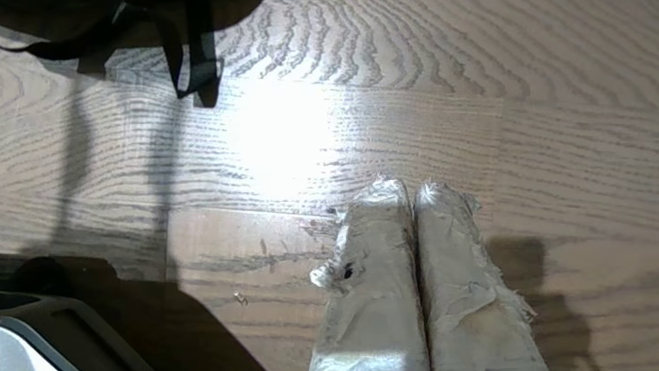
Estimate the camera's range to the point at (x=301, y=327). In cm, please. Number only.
59.4

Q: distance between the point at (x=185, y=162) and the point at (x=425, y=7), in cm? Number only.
28.3

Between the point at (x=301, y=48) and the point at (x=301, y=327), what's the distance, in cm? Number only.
28.1

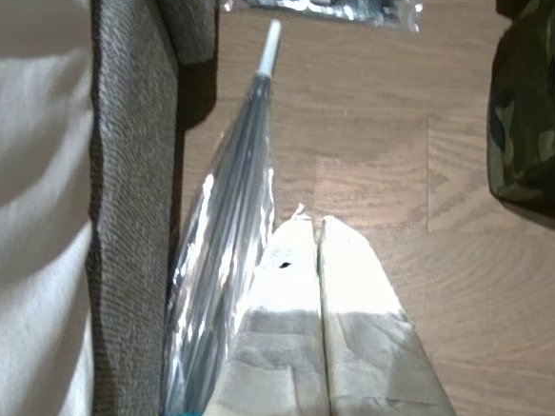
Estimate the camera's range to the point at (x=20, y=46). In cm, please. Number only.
24.9

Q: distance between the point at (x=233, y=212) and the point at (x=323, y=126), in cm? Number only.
14.4

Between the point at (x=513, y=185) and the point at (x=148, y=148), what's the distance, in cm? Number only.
37.4

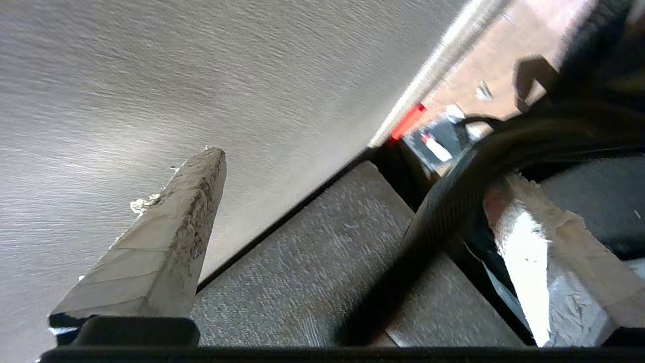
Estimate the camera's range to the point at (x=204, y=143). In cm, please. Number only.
15.2

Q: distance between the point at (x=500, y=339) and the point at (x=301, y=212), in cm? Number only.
50.8

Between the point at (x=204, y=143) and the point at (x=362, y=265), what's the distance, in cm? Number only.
58.1

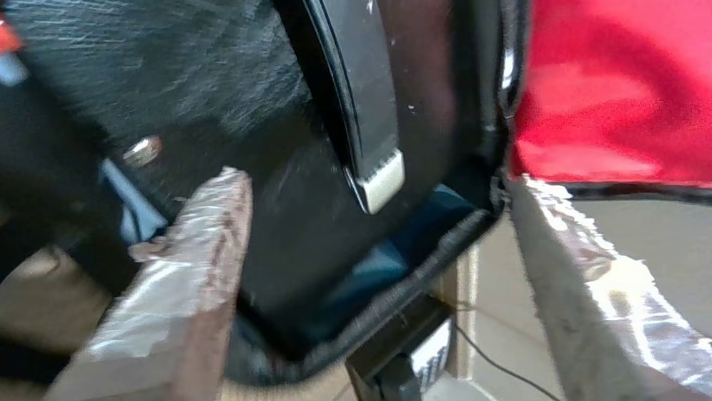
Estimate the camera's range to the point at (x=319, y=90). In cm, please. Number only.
18.2

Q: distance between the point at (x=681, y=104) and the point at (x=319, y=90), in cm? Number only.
19.0

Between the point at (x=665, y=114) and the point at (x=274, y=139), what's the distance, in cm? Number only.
20.5

